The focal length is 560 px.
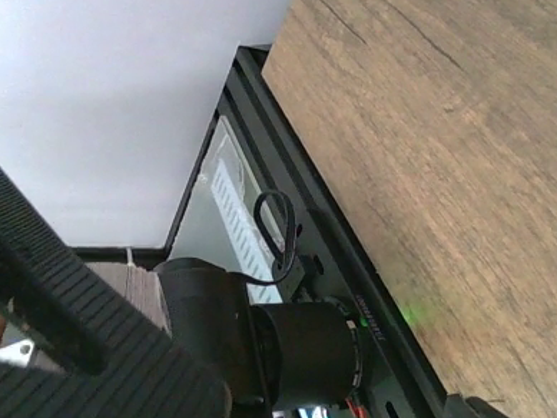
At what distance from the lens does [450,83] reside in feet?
0.965

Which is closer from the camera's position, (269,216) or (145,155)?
(269,216)

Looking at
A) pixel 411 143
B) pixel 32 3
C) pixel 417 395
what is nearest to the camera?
pixel 417 395

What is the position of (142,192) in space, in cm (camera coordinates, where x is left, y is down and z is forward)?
(15.3, -1.8, 62.5)

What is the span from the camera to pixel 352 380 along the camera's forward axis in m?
0.318

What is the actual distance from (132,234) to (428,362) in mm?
451

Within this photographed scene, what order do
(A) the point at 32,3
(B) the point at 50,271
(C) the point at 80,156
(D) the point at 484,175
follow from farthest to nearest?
(C) the point at 80,156 → (A) the point at 32,3 → (D) the point at 484,175 → (B) the point at 50,271

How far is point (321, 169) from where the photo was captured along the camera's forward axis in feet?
1.293

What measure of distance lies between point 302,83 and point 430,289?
0.193 metres

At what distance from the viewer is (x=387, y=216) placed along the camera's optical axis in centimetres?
33.2

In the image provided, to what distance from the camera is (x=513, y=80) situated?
0.261m

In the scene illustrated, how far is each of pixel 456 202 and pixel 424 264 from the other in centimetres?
3.9

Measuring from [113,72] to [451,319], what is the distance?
373 millimetres

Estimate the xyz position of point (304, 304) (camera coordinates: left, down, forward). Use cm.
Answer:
(-1.5, 5.7, 33.2)

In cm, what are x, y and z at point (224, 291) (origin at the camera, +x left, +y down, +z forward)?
(2.8, 4.2, 28.2)

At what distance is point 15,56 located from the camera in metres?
0.468

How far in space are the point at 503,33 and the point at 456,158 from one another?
0.204ft

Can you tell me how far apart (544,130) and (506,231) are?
4.7 cm

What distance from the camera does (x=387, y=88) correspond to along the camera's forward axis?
1.107ft

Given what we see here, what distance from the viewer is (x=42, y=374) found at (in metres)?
0.058

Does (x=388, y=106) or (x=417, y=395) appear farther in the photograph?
(x=388, y=106)

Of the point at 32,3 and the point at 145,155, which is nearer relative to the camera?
the point at 32,3

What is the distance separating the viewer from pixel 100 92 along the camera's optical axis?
0.518 m
